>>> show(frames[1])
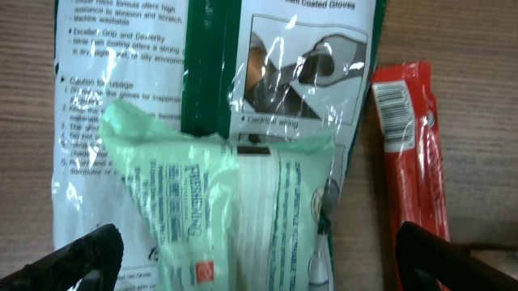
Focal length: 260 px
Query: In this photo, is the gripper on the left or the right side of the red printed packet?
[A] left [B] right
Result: [A] left
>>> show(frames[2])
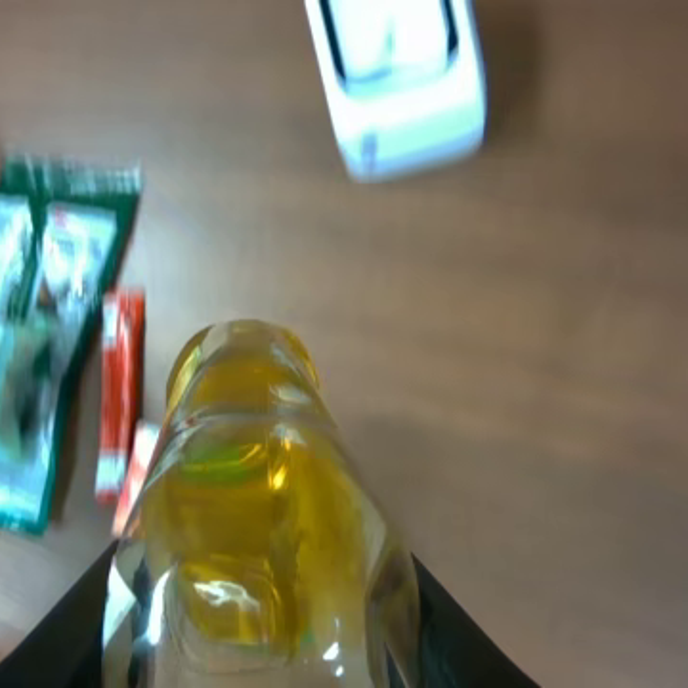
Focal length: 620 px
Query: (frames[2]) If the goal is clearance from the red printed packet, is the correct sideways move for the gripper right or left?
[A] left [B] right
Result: [B] right
